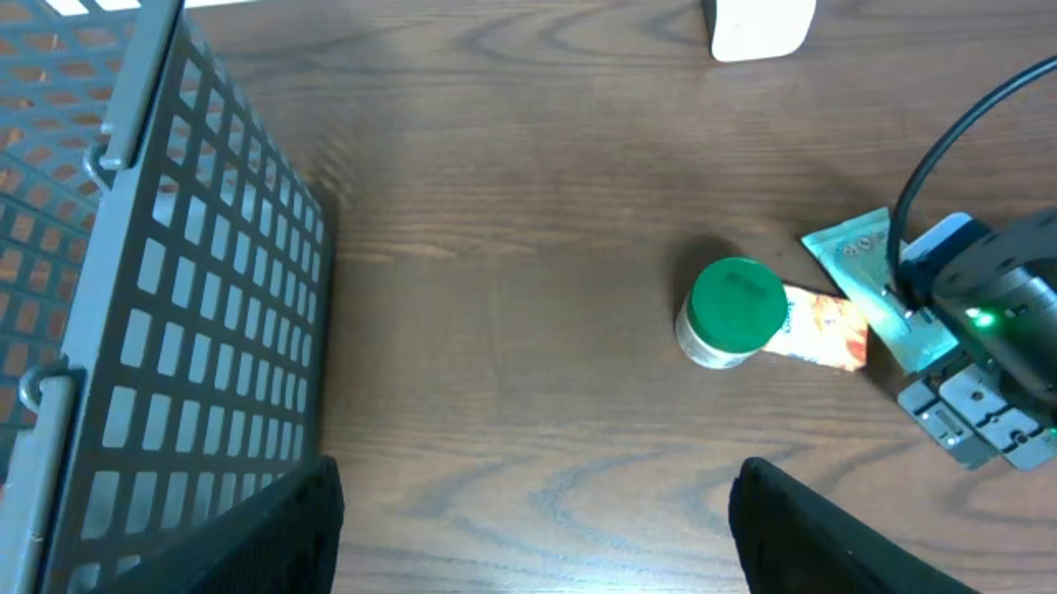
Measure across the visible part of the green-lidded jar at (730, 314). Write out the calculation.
True span: about 6.1 cm
Edge pixels: (692, 288), (769, 340)
Apparent span = sqrt((769 - 692)^2 + (340 - 288)^2) = 93 px
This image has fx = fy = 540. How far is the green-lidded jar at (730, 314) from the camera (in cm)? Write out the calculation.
Distance from the camera = focal length * true span / apparent span = 540 * 6.1 / 93 = 35.4 cm
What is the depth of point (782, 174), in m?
0.491
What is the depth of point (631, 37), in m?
0.554
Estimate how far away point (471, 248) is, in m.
0.497
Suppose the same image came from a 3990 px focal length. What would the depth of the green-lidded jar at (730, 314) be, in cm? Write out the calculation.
Distance from the camera = focal length * true span / apparent span = 3990 * 6.1 / 93 = 261.7 cm
